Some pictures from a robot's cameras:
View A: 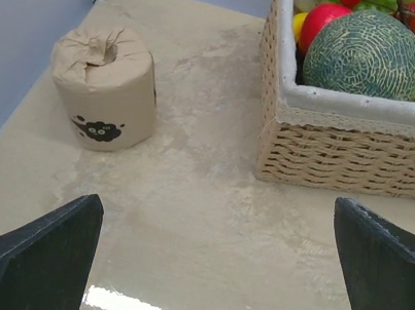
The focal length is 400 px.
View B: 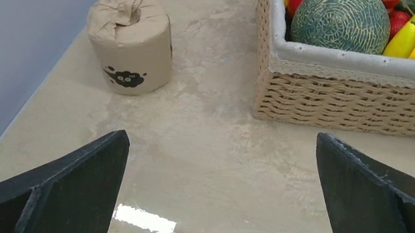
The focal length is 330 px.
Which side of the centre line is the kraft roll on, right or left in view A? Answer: Left.
